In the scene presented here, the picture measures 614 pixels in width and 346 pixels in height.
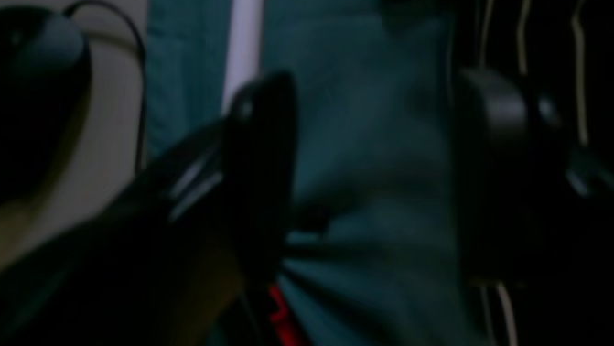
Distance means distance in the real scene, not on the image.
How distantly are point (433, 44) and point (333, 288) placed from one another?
13.5cm

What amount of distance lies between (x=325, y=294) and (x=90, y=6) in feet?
0.660

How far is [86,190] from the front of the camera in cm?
27.8

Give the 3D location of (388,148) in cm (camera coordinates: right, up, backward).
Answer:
(4.2, 1.2, -24.9)

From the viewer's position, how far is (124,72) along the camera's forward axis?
0.282 m

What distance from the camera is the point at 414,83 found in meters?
0.251

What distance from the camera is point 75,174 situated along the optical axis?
0.281 metres

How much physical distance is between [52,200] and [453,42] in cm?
22.1

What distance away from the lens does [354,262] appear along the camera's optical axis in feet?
0.809

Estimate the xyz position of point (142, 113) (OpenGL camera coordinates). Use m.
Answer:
(-0.084, 0.032, -0.277)

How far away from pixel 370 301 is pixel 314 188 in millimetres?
62

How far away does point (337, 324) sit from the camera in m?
0.239

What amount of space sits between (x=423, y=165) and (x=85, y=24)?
0.650 ft

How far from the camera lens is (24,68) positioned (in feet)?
0.879

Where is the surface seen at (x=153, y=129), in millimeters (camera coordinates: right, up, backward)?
(-72, 21, -255)

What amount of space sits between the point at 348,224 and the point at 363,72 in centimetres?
7.9

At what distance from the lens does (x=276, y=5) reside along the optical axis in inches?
10.64

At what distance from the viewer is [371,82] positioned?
25.5 cm
